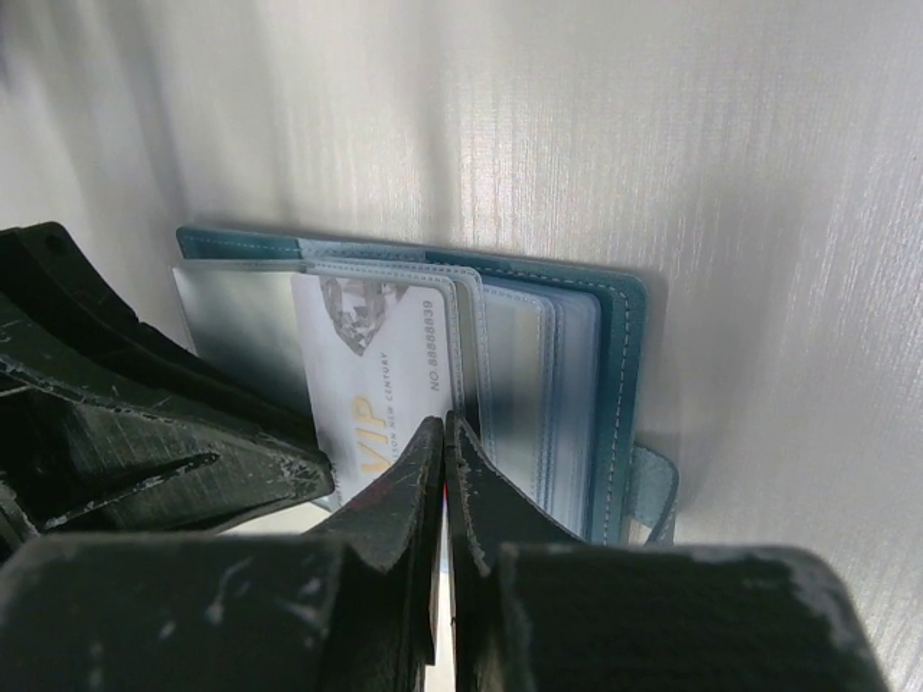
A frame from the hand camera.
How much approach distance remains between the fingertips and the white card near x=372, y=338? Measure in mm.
Around 21 mm forward.
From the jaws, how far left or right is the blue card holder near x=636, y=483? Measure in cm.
Best guess: 4.6 cm right.
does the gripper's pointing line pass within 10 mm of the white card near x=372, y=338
Nope
